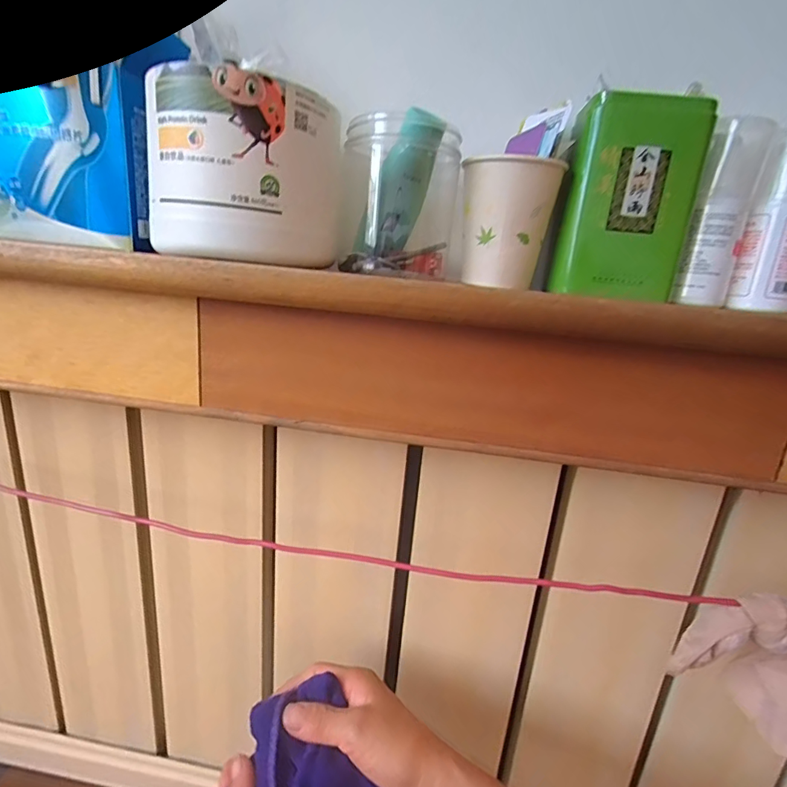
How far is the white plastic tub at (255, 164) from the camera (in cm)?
29.1
